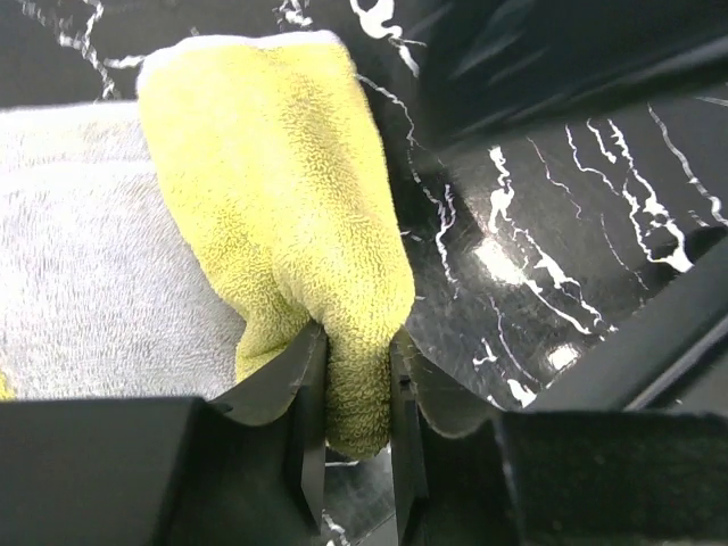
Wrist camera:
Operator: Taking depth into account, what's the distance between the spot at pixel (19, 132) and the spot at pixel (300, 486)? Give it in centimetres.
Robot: approx 18.1cm
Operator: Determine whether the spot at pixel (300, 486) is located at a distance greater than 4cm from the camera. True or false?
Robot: true
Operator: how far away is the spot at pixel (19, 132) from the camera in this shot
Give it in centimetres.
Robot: The spot at pixel (19, 132) sits about 16.8cm away.
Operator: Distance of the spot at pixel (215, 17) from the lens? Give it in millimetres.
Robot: Its depth is about 188mm.
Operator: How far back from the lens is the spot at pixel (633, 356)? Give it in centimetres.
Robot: The spot at pixel (633, 356) sits about 20.2cm away.
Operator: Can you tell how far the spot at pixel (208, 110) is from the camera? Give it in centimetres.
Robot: Looks like 13.1cm.
